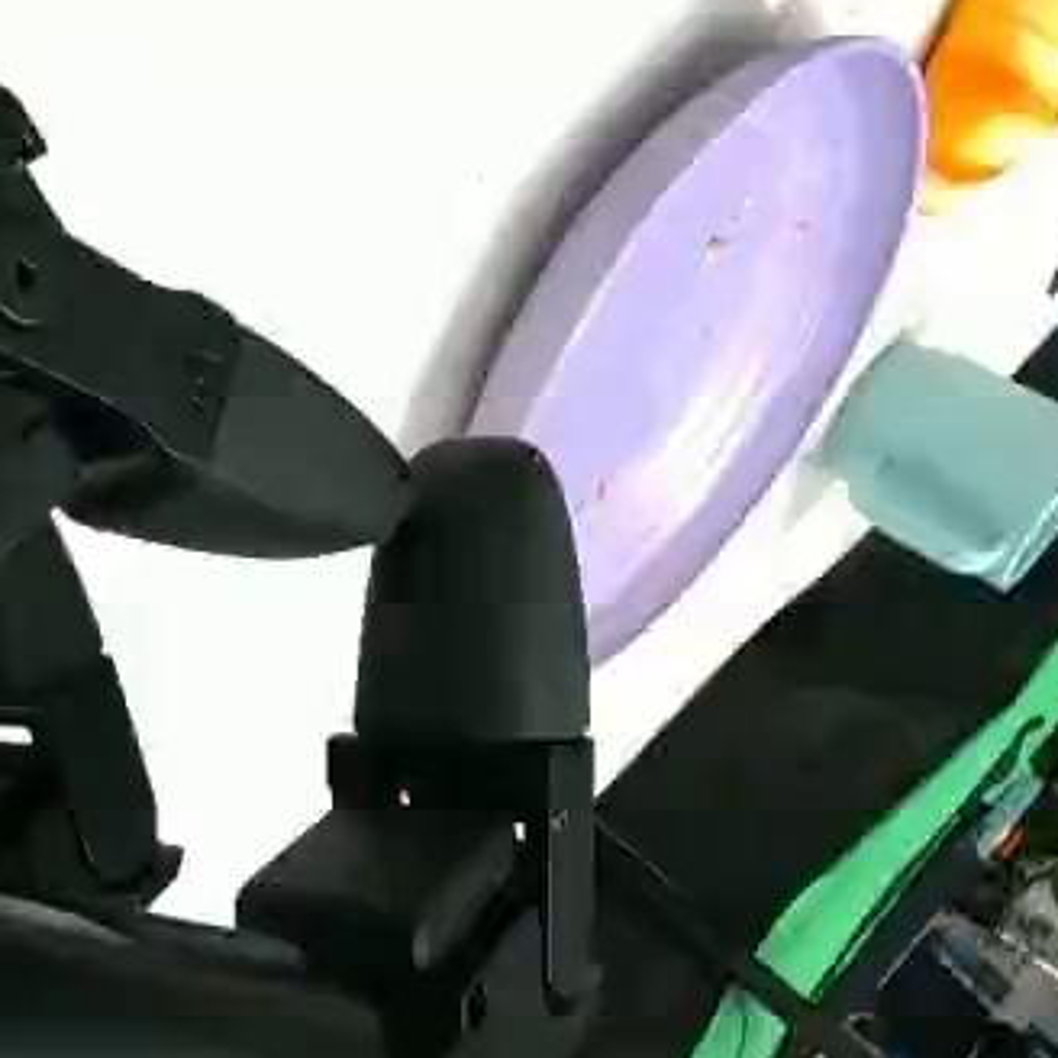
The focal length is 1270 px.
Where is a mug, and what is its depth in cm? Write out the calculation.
Location: (962, 466)
Edge pixels: (914, 554), (1002, 378)
Size in the image = √((1002 - 914)² + (554 - 378)²) = 197 px
Physical size ≈ 7.9 cm
Distance from the camera = focal length × physical size / size in the image = 1270 × 7.9 / 197 = 50.9 cm
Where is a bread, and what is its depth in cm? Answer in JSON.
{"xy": [1024, 43], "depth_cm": 37.0}
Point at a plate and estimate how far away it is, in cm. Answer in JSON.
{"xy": [737, 317], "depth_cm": 37.7}
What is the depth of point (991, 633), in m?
1.000
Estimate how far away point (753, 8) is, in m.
0.294
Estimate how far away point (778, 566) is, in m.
0.618
